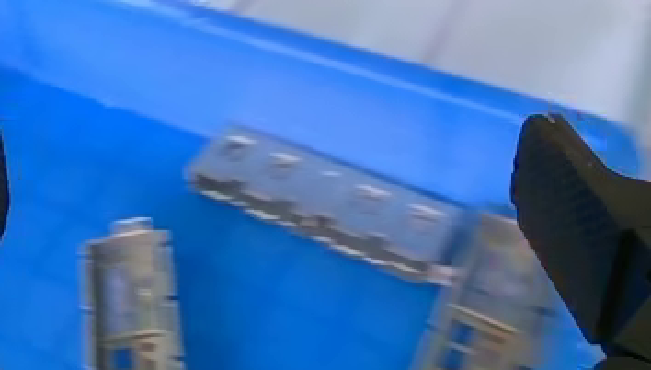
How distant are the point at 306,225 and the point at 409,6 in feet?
0.581

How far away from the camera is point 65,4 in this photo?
364 mm

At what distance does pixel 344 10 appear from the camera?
18.11 inches

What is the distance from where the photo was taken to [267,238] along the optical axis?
34.7 cm

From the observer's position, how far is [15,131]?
1.266 ft

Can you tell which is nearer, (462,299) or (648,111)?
(462,299)

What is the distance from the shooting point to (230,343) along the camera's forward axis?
31.7 centimetres

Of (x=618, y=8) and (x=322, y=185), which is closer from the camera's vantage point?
(x=322, y=185)

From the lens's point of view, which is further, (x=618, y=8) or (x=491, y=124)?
(x=618, y=8)

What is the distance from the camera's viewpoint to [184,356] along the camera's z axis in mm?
313

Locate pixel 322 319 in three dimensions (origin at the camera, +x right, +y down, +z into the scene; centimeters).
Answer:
(-0.2, 5.2, 32.3)

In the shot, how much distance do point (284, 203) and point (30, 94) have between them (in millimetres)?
159

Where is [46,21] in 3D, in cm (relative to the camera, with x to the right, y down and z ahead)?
(-13.8, -8.1, 37.8)

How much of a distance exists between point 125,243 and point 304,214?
0.074 metres

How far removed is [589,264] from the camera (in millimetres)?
135

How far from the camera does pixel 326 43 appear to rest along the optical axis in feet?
1.073

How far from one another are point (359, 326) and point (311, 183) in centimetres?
6.4

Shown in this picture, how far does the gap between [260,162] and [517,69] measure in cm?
15.2

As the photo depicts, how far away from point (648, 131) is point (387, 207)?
0.454 ft

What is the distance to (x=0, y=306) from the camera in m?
0.325

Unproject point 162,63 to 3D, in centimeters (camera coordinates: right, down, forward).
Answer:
(-7.6, -5.7, 36.5)
